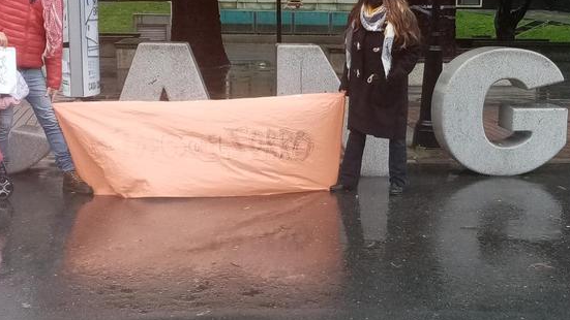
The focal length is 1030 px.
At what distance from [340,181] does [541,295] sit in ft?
10.8

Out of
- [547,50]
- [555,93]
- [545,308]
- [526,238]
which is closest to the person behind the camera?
[545,308]

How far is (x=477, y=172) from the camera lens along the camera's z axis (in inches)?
374

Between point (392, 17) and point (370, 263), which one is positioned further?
point (392, 17)

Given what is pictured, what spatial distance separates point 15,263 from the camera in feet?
21.3

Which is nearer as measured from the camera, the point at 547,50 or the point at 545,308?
the point at 545,308

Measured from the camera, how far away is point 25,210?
806 centimetres

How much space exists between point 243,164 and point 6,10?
2.28 meters

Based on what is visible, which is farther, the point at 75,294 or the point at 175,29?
the point at 175,29

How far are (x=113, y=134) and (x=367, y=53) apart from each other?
2177mm

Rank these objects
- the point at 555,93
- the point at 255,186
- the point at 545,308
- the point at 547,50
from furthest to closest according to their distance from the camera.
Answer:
the point at 547,50, the point at 555,93, the point at 255,186, the point at 545,308

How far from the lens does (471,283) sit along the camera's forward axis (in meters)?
6.09

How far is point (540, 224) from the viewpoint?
25.0 ft

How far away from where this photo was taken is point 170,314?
547 centimetres

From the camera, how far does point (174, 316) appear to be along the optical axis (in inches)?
214

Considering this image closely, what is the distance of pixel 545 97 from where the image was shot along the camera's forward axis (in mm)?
15174

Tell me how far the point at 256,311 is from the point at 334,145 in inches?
137

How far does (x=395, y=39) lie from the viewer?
8357mm

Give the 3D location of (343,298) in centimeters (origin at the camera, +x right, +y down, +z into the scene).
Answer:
(33, 79, 577)

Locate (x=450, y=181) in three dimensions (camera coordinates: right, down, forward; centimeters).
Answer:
(151, 19, 935)

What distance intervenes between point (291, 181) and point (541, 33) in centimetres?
2417

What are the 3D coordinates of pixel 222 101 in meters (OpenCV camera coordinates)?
(-0.51, -0.48, 8.60)

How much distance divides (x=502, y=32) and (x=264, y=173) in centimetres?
1618
